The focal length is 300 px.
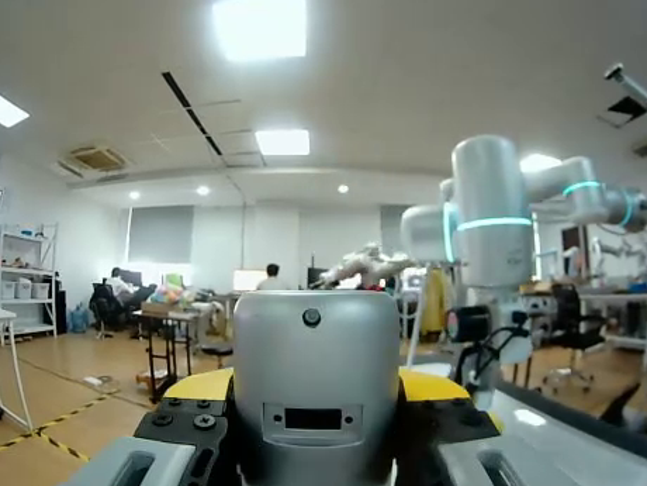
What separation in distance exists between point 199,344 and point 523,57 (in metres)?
4.543

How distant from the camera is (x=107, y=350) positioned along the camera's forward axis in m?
2.927

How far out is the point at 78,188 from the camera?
11.980 feet

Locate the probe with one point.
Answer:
(315, 447)

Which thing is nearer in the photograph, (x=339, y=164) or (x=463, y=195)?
(x=463, y=195)

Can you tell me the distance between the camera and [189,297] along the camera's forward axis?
231.2cm

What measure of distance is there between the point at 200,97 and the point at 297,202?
2.930 metres

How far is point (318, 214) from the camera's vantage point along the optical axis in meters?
5.134

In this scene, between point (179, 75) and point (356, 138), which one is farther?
point (356, 138)

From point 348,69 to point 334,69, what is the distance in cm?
11.4

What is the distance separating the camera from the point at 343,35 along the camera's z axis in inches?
68.21

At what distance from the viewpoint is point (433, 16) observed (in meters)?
1.453

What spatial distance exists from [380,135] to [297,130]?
0.969m

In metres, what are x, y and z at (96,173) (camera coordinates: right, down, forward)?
(-3.562, -1.089, 3.588)

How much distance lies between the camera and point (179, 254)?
4778 mm

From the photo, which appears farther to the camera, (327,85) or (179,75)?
(327,85)

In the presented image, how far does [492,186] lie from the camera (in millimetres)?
306

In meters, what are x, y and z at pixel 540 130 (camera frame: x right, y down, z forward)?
(2.587, -1.344, 2.665)
